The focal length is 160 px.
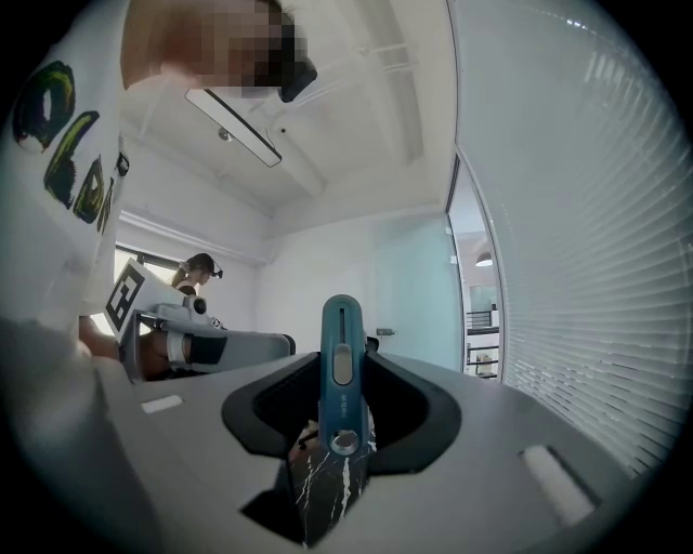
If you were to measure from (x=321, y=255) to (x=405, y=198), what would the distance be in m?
1.494

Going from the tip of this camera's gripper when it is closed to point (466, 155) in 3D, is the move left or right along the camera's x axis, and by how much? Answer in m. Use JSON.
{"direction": "right", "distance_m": 0.824}

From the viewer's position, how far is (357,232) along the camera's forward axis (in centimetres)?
225.3

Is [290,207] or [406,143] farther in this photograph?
[290,207]

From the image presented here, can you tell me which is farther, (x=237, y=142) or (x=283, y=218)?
(x=283, y=218)

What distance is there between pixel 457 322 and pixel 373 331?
3.153ft

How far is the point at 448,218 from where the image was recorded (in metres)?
1.801

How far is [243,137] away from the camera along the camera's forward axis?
4.097ft

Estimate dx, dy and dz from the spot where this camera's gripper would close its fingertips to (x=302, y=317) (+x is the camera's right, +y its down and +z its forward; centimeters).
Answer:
(-64.8, 58.2, 217.6)

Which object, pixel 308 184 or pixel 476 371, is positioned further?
pixel 308 184

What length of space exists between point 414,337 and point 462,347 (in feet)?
1.832

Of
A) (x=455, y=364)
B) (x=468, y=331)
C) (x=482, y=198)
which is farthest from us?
(x=468, y=331)

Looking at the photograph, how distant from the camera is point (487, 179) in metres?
0.662

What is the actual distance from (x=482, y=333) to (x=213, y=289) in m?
3.922

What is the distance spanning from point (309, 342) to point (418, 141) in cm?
336.5

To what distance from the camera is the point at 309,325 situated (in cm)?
220.9

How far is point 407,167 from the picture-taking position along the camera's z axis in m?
2.266

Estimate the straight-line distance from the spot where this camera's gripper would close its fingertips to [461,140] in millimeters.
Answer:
1459

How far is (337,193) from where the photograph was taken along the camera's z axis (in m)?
2.643

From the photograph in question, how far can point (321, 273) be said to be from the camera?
7.645ft

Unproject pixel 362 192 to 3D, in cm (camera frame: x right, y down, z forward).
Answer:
(23.2, -131.8, 245.4)

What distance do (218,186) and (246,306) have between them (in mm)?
2215

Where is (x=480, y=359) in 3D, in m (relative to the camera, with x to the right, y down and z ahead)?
(1.669, 1.083, 1.582)

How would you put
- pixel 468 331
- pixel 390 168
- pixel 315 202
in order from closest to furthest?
pixel 468 331 < pixel 390 168 < pixel 315 202

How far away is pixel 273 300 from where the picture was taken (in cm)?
260.0

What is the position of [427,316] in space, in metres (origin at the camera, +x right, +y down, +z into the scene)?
(0.881, 0.473, 1.678)

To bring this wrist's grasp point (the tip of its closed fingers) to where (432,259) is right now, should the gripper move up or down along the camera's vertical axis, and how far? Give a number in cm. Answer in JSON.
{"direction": "up", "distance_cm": 22.8}
